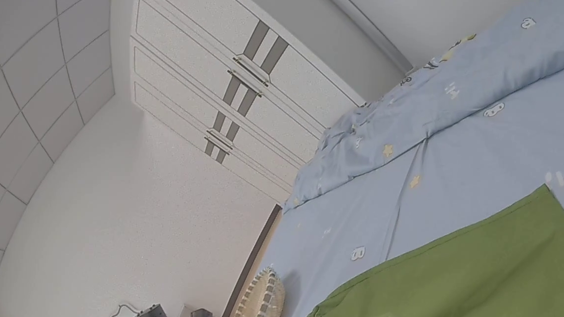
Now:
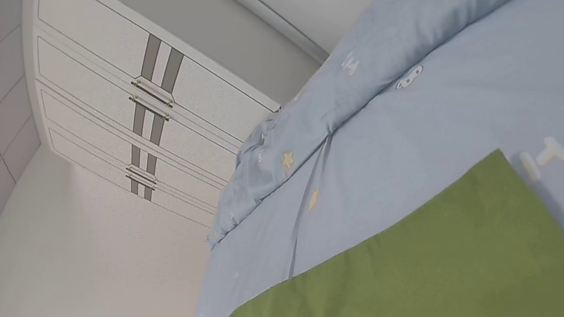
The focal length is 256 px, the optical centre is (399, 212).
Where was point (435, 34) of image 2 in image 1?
[516, 83]
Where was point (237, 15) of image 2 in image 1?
[333, 14]
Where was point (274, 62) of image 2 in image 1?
[362, 62]
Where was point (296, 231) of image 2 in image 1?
[399, 201]
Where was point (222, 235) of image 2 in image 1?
[302, 201]
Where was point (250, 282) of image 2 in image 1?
[347, 235]
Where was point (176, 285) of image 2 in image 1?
[228, 243]
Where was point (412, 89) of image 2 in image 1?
[496, 119]
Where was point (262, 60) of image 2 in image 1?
[353, 59]
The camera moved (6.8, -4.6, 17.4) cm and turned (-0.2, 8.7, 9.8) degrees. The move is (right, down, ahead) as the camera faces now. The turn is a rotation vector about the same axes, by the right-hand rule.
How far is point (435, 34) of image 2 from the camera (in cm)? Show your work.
Match in image 1: (516, 83)
Lens distortion: too large to triangulate
Depth ≈ 31.3 cm
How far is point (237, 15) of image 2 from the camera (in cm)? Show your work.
Match in image 1: (333, 14)
Lens distortion: too large to triangulate
Depth ≈ 91.6 cm
